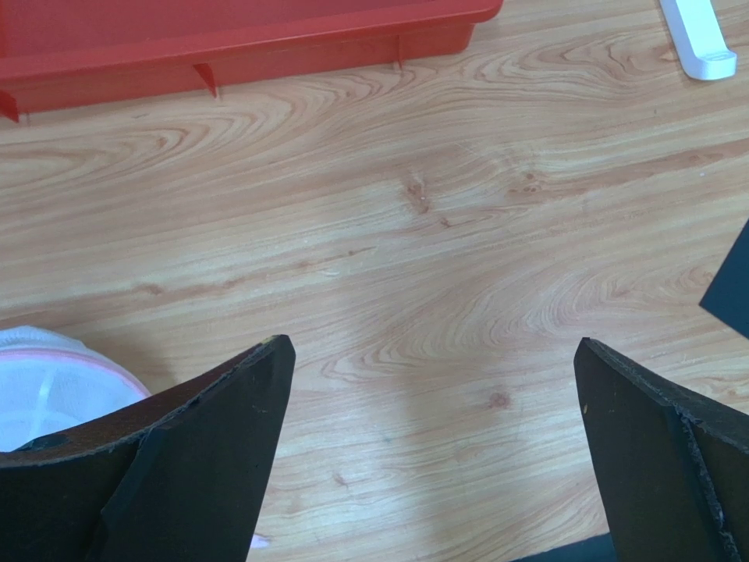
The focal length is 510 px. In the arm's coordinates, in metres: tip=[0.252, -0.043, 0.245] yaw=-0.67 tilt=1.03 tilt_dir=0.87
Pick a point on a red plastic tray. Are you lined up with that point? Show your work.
Red plastic tray: pixel (49, 65)
Spot straight below the gripper: (418, 359)
Error right in the picture ≈ -0.236 m
Error up in the picture ≈ 0.178 m
Picture right, in the arm's axes = (cos(yaw), sin(yaw)) = (cos(-0.67), sin(-0.67)) = (0.784, -0.621)
Picture up, in the arm's axes = (-sin(yaw), cos(yaw)) = (0.621, 0.784)
Move = error right × picture right + error up × picture up = -0.236 × (0.784, -0.621) + 0.178 × (0.621, 0.784) = (-0.074, 0.286) m
New position = tip + move = (0.252, -0.043) + (-0.074, 0.286) = (0.178, 0.243) m
Distance to move = √((-0.074)² + 0.286²) = 0.295 m
Lined up (within 0.02 m)? 0.295 ≥ 0.02, so no
